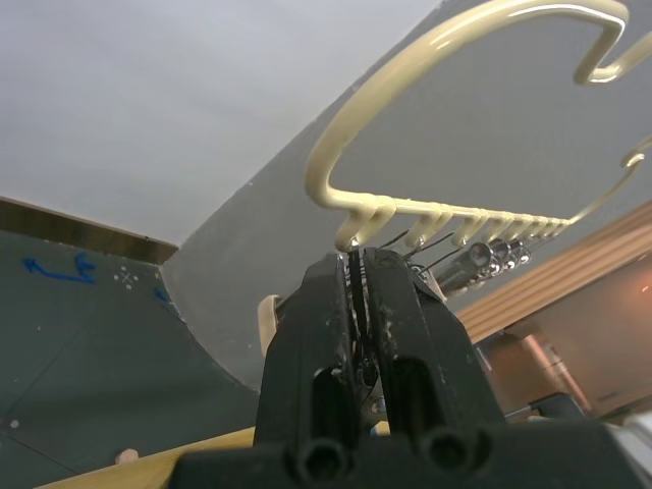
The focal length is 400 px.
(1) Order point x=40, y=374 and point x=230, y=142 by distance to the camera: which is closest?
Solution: Point x=40, y=374.
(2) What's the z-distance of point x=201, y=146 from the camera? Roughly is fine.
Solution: 87 cm.
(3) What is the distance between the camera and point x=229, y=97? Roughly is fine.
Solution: 81 cm.
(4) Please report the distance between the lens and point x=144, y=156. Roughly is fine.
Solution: 84 cm.
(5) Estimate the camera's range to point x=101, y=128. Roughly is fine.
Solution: 76 cm.
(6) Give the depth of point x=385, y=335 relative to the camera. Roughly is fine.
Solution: 7 cm.
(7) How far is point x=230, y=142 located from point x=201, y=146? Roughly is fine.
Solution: 6 cm.
